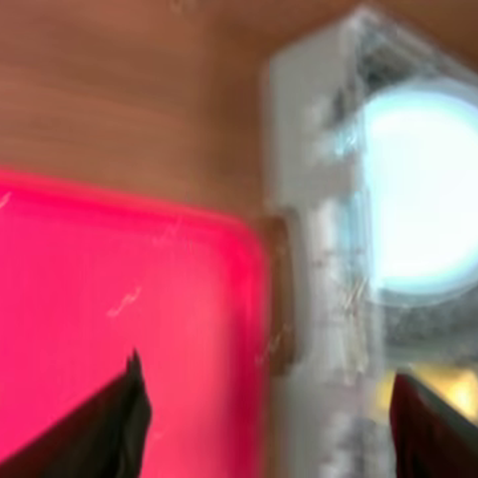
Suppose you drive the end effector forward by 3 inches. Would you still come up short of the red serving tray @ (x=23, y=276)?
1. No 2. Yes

2

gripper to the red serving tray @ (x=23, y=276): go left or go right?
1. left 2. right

1

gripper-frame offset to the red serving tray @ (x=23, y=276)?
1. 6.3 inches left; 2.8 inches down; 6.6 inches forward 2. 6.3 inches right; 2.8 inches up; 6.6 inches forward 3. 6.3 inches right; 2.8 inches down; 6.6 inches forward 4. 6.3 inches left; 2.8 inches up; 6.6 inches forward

1

